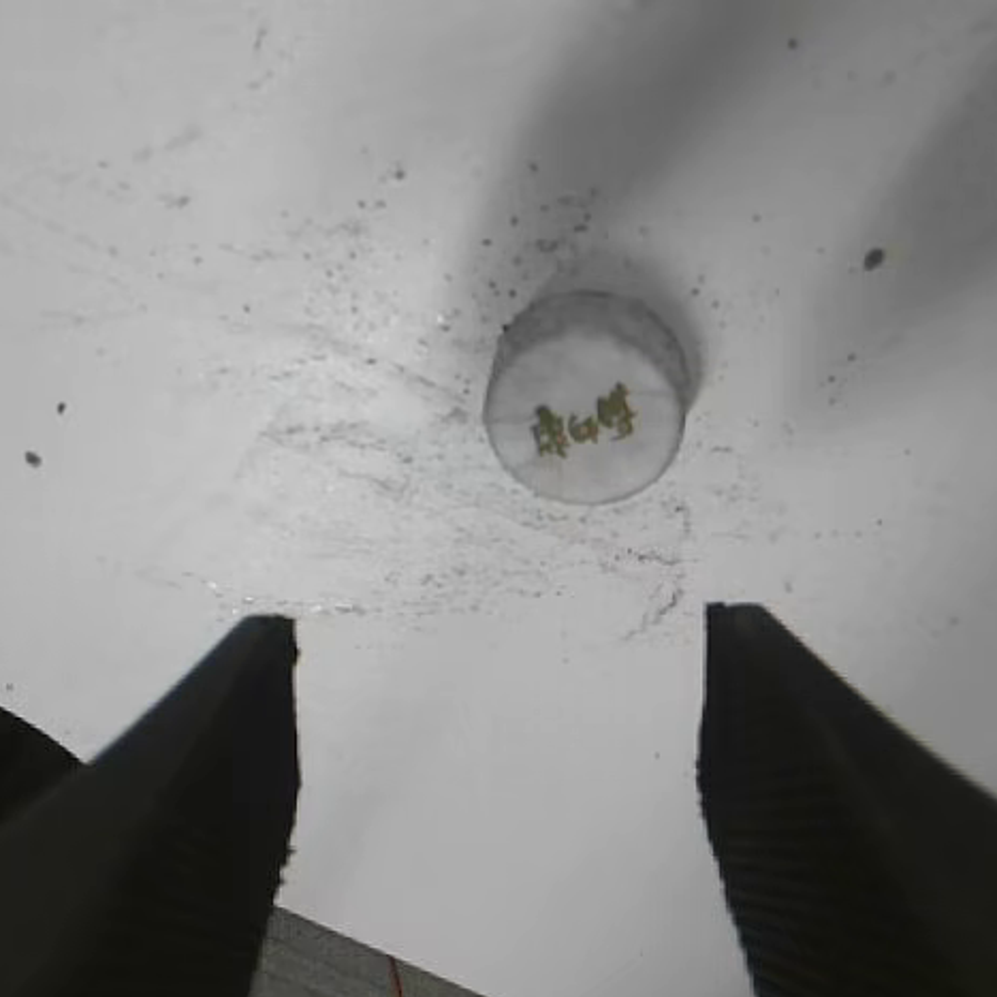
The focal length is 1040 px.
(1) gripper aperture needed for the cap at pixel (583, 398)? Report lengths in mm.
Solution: 28 mm
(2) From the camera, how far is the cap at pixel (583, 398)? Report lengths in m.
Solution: 0.145 m
